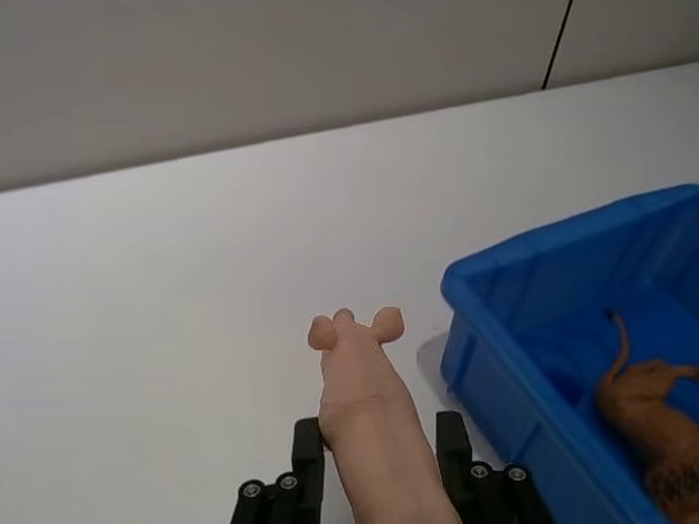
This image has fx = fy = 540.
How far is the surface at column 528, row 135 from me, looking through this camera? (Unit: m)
roughly 0.449 m
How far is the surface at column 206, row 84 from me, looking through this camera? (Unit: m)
roughly 0.378 m
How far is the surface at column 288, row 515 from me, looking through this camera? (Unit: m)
roughly 0.145 m
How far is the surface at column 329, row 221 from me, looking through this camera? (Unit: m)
roughly 0.356 m
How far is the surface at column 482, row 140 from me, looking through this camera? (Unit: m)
roughly 0.436 m
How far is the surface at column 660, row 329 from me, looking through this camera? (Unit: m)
roughly 0.302 m
